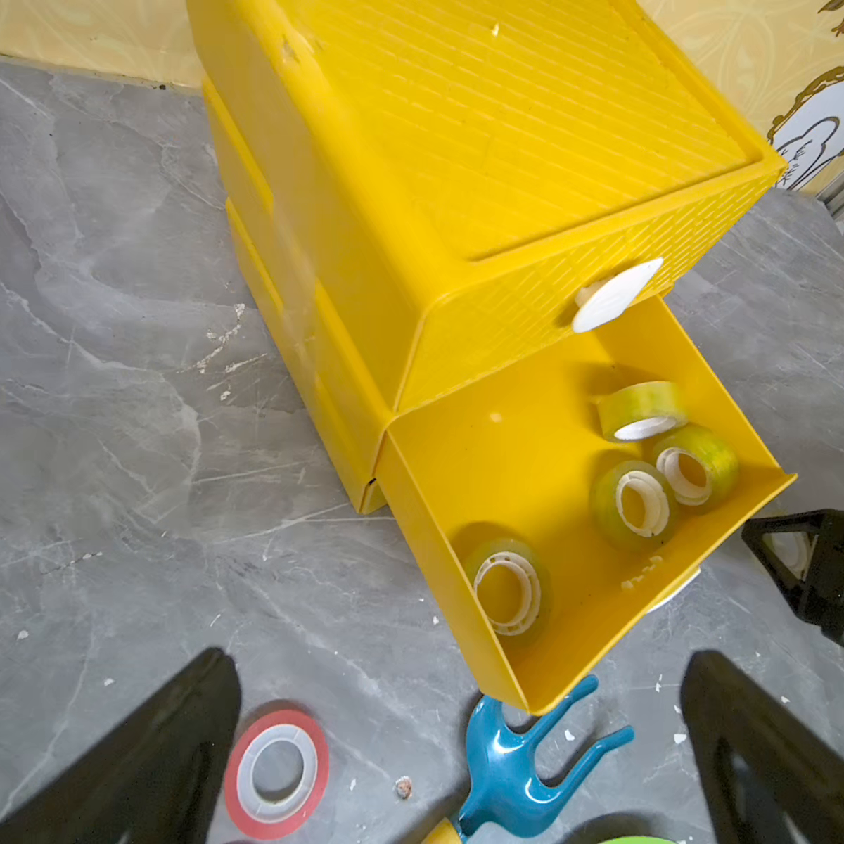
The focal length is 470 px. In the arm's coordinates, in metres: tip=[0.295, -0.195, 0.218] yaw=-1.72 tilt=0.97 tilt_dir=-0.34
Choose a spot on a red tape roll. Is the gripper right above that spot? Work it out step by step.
Red tape roll: pixel (246, 801)
Going straight down, the gripper lands at: (357, 670)
Error right in the picture ≈ -0.052 m
Error up in the picture ≈ -0.056 m
Picture right, in the arm's axes = (cos(yaw), sin(yaw)) = (cos(-1.72), sin(-1.72)) = (-0.149, -0.989)
Picture up, in the arm's axes = (-sin(yaw), cos(yaw)) = (0.989, -0.149)
Move = error right × picture right + error up × picture up = -0.052 × (-0.149, -0.989) + (-0.056) × (0.989, -0.149) = (-0.048, 0.060) m
Target = tip + move = (0.295, -0.195) + (-0.048, 0.060) = (0.247, -0.135) m
Distance to move = √((-0.048)² + 0.060²) = 0.077 m
Lined up (within 0.02 m)? 0.077 ≥ 0.02, so no
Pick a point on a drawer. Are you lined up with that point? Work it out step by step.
Drawer: pixel (489, 464)
Going straight down, the gripper lands at: (357, 670)
Error right in the picture ≈ 0.061 m
Error up in the picture ≈ 0.099 m
Picture right, in the arm's axes = (cos(yaw), sin(yaw)) = (cos(-1.72), sin(-1.72)) = (-0.149, -0.989)
Picture up, in the arm's axes = (-sin(yaw), cos(yaw)) = (0.989, -0.149)
Move = error right × picture right + error up × picture up = 0.061 × (-0.149, -0.989) + 0.099 × (0.989, -0.149) = (0.089, -0.075) m
Target = tip + move = (0.295, -0.195) + (0.089, -0.075) = (0.384, -0.270) m
Distance to move = √(0.089² + (-0.075)²) = 0.116 m
Lined up (within 0.02 m)? 0.116 ≥ 0.02, so no
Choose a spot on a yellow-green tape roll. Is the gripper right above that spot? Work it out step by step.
Yellow-green tape roll: pixel (640, 411)
Going straight down, the gripper lands at: (357, 670)
Error right in the picture ≈ 0.141 m
Error up in the picture ≈ 0.124 m
Picture right, in the arm's axes = (cos(yaw), sin(yaw)) = (cos(-1.72), sin(-1.72)) = (-0.149, -0.989)
Picture up, in the arm's axes = (-sin(yaw), cos(yaw)) = (0.989, -0.149)
Move = error right × picture right + error up × picture up = 0.141 × (-0.149, -0.989) + 0.124 × (0.989, -0.149) = (0.102, -0.158) m
Target = tip + move = (0.295, -0.195) + (0.102, -0.158) = (0.397, -0.353) m
Distance to move = √(0.102² + (-0.158)²) = 0.188 m
Lined up (within 0.02 m)? 0.188 ≥ 0.02, so no
